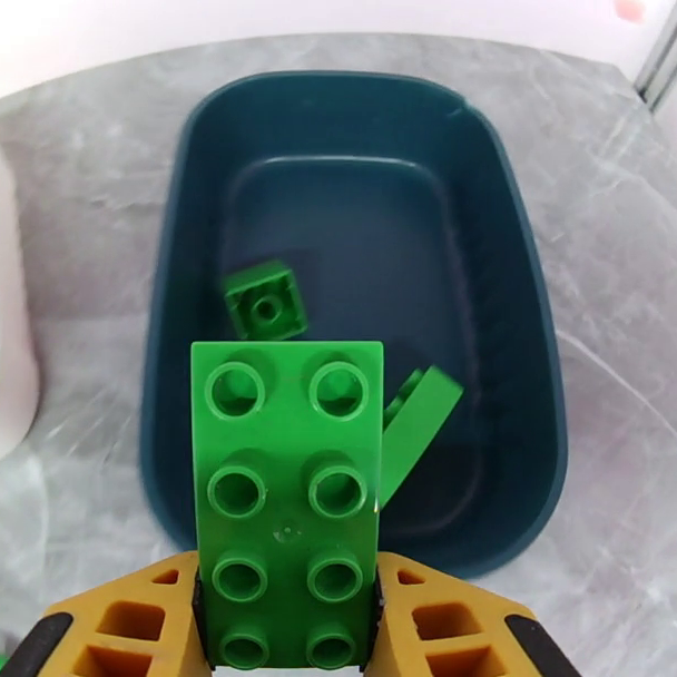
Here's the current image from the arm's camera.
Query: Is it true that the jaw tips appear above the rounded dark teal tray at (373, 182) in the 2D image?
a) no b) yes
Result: a) no
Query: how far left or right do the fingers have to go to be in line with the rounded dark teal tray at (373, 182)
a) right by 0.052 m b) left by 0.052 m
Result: a) right by 0.052 m
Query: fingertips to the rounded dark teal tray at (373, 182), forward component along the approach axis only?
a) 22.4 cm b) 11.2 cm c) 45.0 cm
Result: a) 22.4 cm
